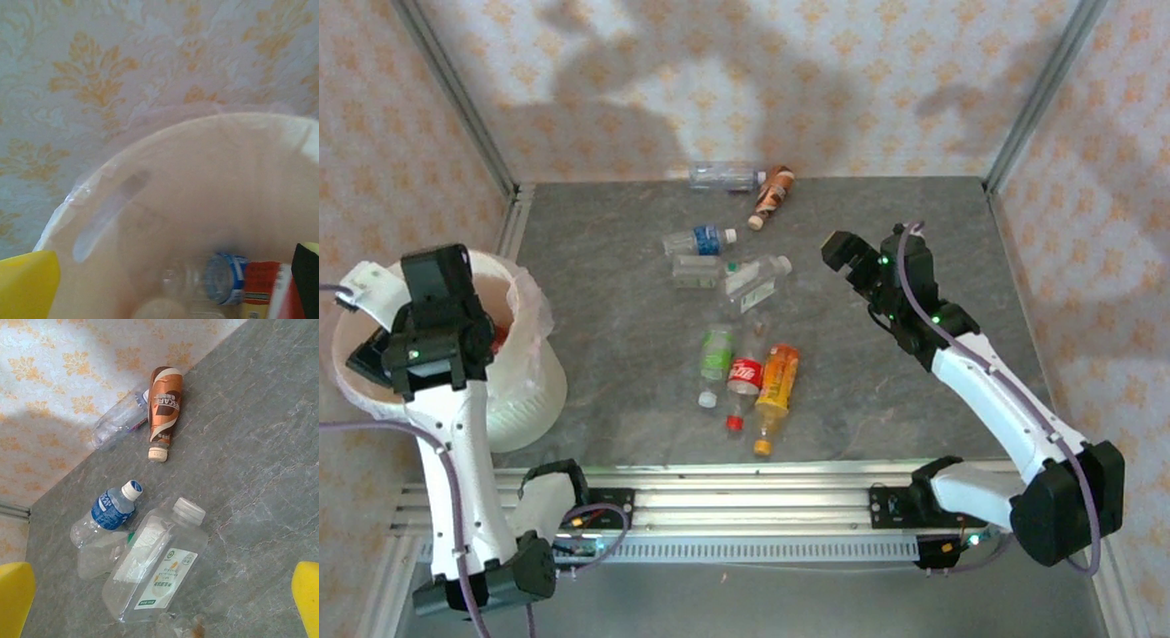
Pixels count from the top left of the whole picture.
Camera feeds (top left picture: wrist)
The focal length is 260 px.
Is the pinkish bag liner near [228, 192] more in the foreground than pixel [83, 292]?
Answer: no
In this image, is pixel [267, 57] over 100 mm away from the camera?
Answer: yes
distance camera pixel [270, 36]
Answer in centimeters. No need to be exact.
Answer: roughly 20 cm
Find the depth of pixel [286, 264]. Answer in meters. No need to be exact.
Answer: roughly 0.29 m
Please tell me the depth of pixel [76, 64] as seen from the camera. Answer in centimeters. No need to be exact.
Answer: roughly 17 cm
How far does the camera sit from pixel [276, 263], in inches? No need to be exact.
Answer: roughly 11 in
